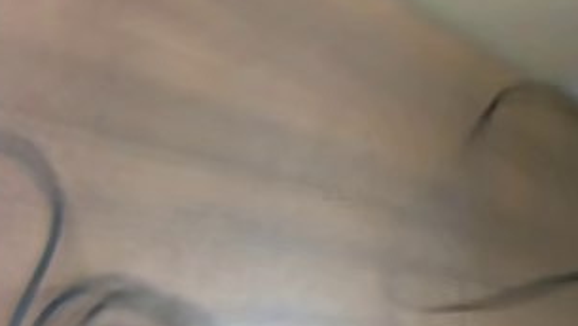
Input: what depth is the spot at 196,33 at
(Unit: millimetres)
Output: Its depth is about 453 mm.
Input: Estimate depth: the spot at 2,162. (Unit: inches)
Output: 13.6 in.
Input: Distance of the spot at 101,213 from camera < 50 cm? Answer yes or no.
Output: Yes
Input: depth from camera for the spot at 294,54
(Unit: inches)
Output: Close to 20.3 in.
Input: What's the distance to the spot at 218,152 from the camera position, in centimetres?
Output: Looks like 43.7 cm.
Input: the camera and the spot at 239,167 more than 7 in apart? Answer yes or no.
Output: Yes
